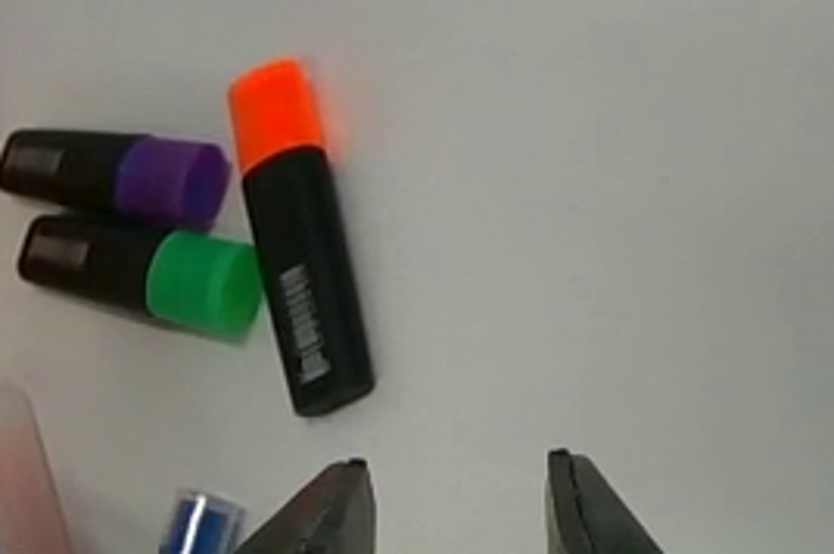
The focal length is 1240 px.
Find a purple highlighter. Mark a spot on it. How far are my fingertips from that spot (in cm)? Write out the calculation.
Where the fingertips would meet: pixel (456, 486), depth ≈ 14.9 cm
Purple highlighter: pixel (154, 178), depth ≈ 36.6 cm
Forward = object depth − fingertip depth = 36.6 − 14.9 = 21.7 cm
Right of the fingertips ≈ -9.8 cm
Down from the fingertips ≈ -6.3 cm
Total distance = √(forward² + right² + down²) = √(21.7² + (-9.8)² + (-6.3)²) = 24.6 cm
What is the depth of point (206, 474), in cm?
34.6
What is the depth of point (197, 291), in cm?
34.4
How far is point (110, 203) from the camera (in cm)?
37.8
